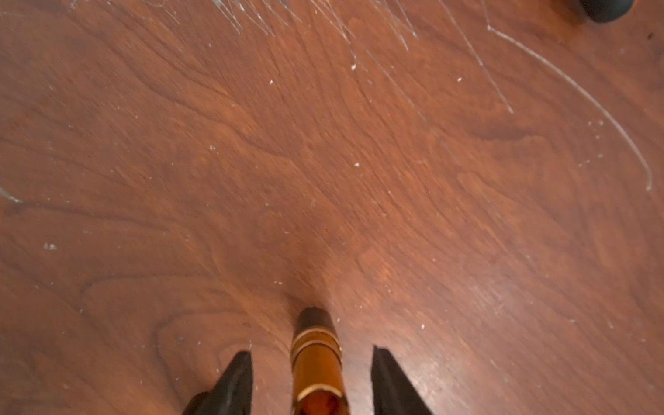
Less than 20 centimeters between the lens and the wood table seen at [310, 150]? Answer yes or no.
Yes.

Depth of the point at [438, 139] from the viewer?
15.4 centimeters.

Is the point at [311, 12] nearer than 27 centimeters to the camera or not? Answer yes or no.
Yes.

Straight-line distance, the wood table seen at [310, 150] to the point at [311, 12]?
6.8 centimeters.

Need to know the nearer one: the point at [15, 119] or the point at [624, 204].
The point at [15, 119].

